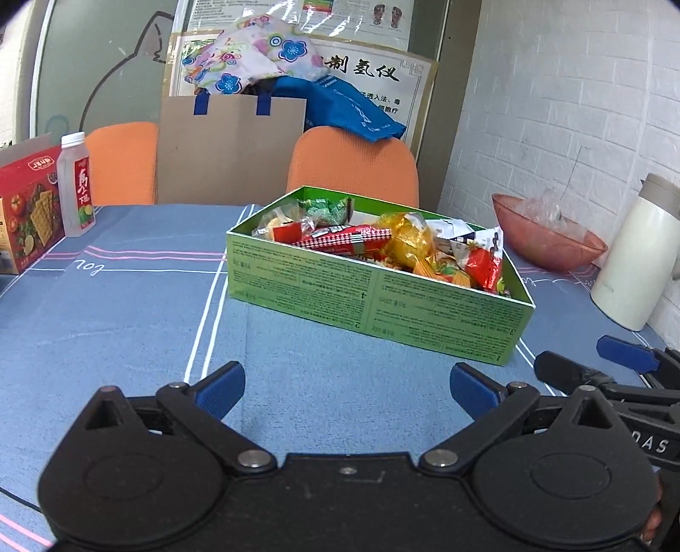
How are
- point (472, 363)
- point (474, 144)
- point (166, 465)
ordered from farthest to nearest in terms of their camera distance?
point (474, 144) → point (472, 363) → point (166, 465)

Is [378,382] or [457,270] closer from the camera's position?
[378,382]

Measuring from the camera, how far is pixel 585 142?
511 millimetres

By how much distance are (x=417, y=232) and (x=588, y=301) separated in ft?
1.228

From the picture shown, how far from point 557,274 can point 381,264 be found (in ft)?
1.308

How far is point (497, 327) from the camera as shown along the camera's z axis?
24.6cm

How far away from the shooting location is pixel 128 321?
232 mm

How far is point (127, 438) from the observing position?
0.178 feet

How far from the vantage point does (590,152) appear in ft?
1.648

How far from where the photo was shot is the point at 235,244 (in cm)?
25.9

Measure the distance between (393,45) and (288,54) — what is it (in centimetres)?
37.7

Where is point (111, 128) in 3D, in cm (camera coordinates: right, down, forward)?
(-73.1, -49.2, 66.5)

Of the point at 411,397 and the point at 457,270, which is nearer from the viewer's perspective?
the point at 411,397

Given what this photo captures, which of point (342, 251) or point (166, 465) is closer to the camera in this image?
point (166, 465)

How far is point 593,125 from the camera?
0.474m

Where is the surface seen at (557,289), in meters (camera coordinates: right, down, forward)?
(0.338, 0.002, 0.434)

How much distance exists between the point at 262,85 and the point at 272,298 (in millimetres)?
727

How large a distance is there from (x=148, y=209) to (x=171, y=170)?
0.351 m

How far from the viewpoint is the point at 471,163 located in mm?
969

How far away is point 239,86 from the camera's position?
0.666 meters

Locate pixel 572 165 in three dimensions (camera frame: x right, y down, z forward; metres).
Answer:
(0.522, -0.289, 0.561)

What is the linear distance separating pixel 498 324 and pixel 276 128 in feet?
2.529

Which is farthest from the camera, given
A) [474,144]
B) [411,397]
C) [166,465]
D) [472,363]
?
[474,144]
